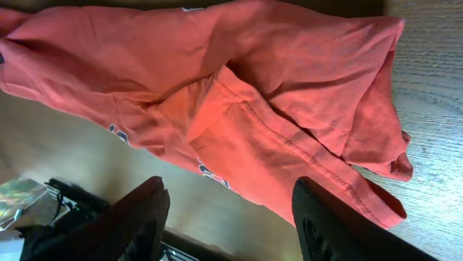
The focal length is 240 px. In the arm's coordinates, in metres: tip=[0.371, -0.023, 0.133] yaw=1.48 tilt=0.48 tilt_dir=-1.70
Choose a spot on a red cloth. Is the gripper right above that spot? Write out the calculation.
Red cloth: at (241, 84)
Going straight down, the gripper lands at: (288, 133)
Error right in the picture ≈ -0.035 m
Error up in the picture ≈ 0.033 m
Picture right, in the arm's axes = (cos(yaw), sin(yaw)) = (cos(1.48), sin(1.48)) = (0.091, 0.996)
Picture up, in the arm's axes = (-sin(yaw), cos(yaw)) = (-0.996, 0.091)
Move = error right × picture right + error up × picture up = -0.035 × (0.091, 0.996) + 0.033 × (-0.996, 0.091) = (-0.036, -0.032) m
New position = tip + move = (0.371, -0.023) + (-0.036, -0.032) = (0.335, -0.055) m
Length of the move = √((-0.036)² + (-0.032)²) = 0.048 m
Lined up (within 0.02 m)? 0.048 ≥ 0.02, so no
